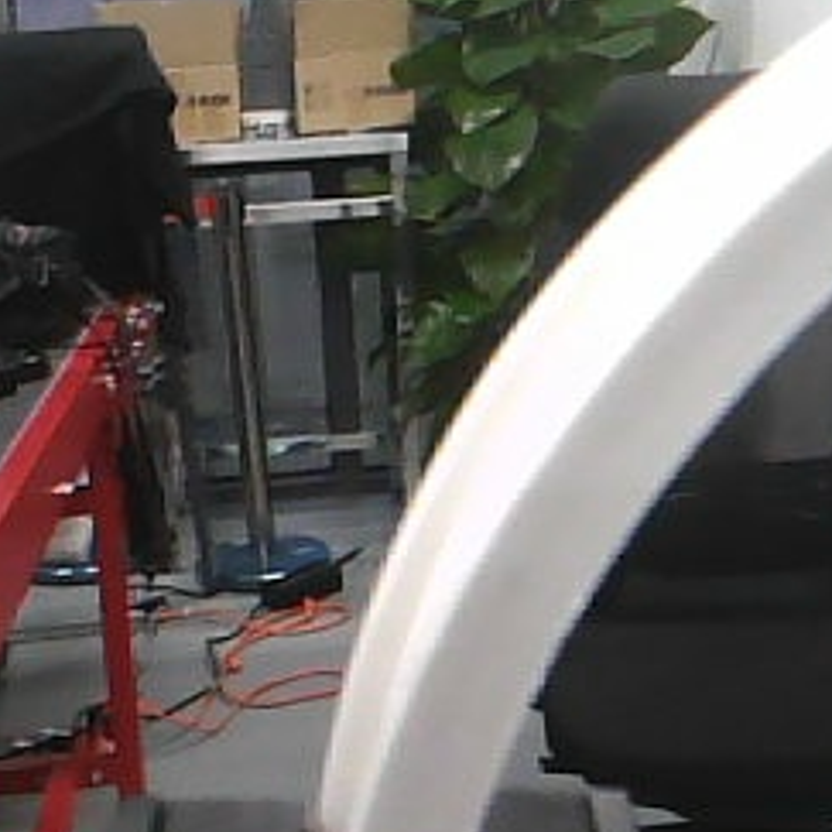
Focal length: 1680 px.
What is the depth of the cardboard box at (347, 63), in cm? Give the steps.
Actual size ≈ 20.1 cm
Endpoints: (296, 63), (392, 63)
Size in the image = 392 − 296 = 96 px
Depth = focal length × actual size / size in the image = 1680 × 20.1 / 96 = 351.8 cm
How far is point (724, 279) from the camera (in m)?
0.077
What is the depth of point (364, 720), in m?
0.089
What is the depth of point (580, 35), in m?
3.421
